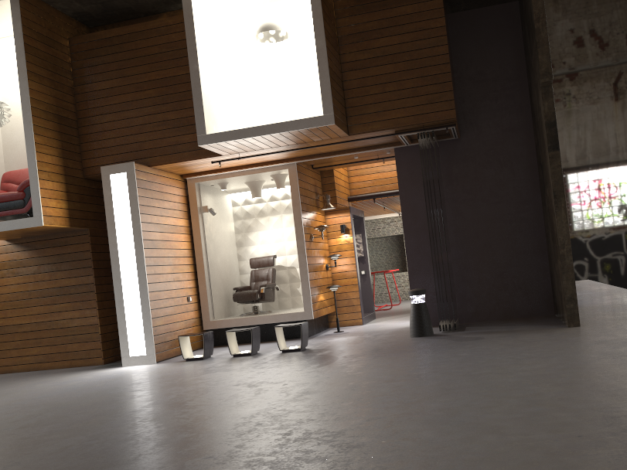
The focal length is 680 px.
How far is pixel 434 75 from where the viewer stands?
9.95m

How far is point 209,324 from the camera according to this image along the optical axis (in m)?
12.1

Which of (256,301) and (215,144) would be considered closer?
(215,144)

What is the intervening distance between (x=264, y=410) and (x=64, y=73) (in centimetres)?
783

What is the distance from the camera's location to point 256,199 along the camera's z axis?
13694 mm

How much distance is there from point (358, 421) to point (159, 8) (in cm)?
906

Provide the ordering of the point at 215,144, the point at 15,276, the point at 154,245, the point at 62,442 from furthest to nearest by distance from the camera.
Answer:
the point at 15,276
the point at 154,245
the point at 215,144
the point at 62,442

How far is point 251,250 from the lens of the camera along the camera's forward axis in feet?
44.9

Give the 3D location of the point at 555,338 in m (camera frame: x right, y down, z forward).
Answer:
(2.83, 1.21, 7.85)

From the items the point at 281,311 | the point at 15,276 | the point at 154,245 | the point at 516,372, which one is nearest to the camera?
the point at 516,372

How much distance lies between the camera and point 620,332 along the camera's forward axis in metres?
7.79

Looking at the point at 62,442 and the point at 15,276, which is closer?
the point at 62,442

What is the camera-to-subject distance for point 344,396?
5.75 m

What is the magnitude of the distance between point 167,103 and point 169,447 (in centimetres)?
744

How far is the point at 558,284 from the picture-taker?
9.53 m

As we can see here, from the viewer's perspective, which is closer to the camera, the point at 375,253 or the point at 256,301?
the point at 256,301

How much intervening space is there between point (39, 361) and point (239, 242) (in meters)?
4.27

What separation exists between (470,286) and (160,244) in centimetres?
506

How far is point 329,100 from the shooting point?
9370 millimetres

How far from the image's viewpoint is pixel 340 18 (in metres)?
10.3

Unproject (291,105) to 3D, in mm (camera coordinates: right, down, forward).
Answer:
(-361, -2110, 11315)

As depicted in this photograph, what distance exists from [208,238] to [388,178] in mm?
4218

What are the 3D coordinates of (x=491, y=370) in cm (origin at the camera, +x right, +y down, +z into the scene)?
(163, 125, 618)
